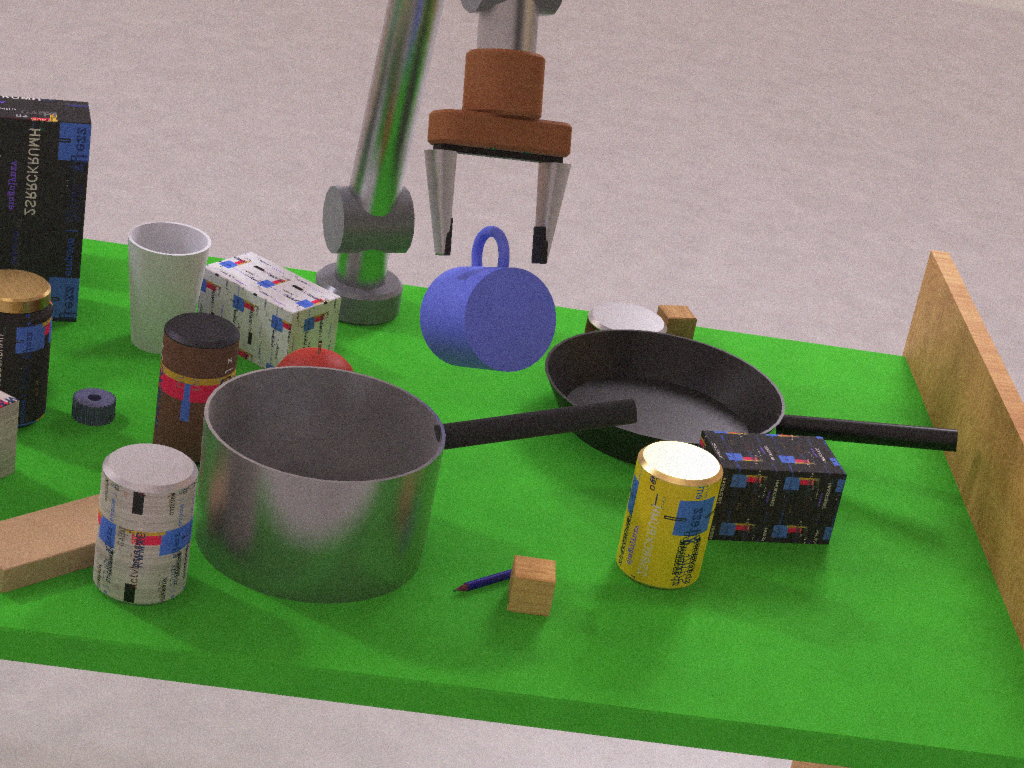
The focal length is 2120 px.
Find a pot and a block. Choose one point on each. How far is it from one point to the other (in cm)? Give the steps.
Pot: at (337, 441), depth ~ 186.7 cm
Block: at (531, 585), depth ~ 174.1 cm
Offset across the image ~ 20.5 cm
Depth offset = 186.7 - 174.1 = 12.6 cm
Straight-line distance = sqrt(offset across the image**2 + depth offset**2) = sqrt(20.5**2 + 12.6**2) = 24.1 cm
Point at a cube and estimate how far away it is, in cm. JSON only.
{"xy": [678, 320], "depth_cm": 226.3}
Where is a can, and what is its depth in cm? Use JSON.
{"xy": [192, 377], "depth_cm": 184.1}
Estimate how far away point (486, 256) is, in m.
4.182
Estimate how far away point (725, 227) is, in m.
4.532
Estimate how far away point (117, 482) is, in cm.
162.8
